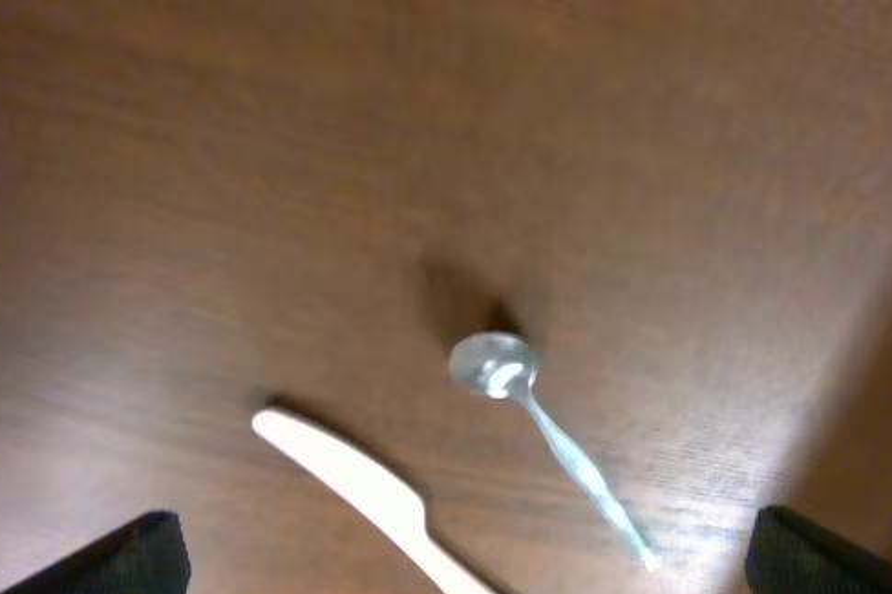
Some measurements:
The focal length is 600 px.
With the gripper as reference, the utensil at <342, 466> sits to the left.
In the left-right direction, the small spoon is displaced from the claw by 0.3 in to the right.
Only counting the approach direction, the small spoon is forward of the fingertip plane by 4.5 in.
Along where the gripper points, the separation between its tips and the utensil at <342, 466> is 4.5 in.
